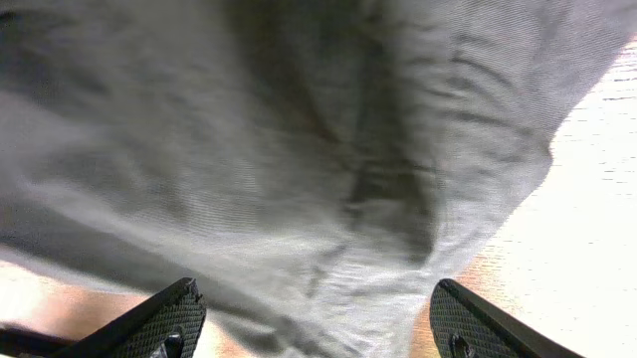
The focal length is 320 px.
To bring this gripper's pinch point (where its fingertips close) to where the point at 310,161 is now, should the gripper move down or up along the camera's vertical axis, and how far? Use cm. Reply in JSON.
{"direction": "up", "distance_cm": 4.2}

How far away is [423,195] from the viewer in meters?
0.14

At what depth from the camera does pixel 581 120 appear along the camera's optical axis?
0.366 ft

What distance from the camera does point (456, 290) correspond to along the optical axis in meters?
0.08

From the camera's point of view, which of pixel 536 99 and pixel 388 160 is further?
pixel 388 160

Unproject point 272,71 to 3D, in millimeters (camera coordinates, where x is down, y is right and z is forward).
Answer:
(-41, -17, 124)

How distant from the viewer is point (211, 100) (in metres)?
0.14

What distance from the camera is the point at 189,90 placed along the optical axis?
0.14 metres

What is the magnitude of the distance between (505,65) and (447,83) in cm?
1.9

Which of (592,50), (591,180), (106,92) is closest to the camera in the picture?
(592,50)

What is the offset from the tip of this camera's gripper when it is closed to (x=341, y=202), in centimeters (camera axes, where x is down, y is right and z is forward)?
(-2.4, 1.2, 5.6)

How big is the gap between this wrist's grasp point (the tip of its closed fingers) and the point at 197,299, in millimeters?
35

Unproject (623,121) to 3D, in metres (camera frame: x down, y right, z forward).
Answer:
(-0.019, 0.104, 0.108)

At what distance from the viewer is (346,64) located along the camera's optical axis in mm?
116

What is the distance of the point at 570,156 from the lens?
0.12 meters

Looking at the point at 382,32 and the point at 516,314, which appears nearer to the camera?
the point at 382,32

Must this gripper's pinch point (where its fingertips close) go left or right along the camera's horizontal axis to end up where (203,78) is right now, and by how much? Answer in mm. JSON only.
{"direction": "left", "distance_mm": 46}

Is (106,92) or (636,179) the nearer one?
(636,179)

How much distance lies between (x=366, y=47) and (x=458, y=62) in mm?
32

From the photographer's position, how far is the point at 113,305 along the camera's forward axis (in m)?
0.31

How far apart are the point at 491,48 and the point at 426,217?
7.2 centimetres

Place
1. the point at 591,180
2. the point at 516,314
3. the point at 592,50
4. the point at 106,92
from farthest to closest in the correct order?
the point at 516,314 → the point at 106,92 → the point at 591,180 → the point at 592,50

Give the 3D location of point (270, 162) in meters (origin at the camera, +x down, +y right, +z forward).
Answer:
(-0.007, -0.021, 0.147)

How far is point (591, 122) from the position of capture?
111 mm

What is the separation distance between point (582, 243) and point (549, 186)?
1.37 inches

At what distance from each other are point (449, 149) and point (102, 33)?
5.90 inches

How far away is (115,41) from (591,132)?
0.611 feet
